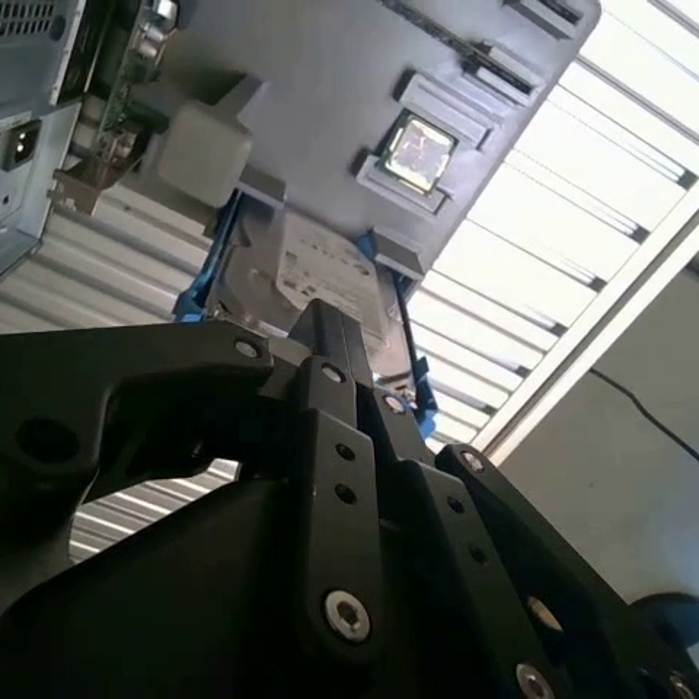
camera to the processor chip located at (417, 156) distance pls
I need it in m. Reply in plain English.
In this image, the depth of the processor chip located at (417, 156) is roughly 0.327 m.
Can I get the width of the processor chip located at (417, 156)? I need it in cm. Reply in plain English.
The processor chip located at (417, 156) is roughly 3.6 cm across.
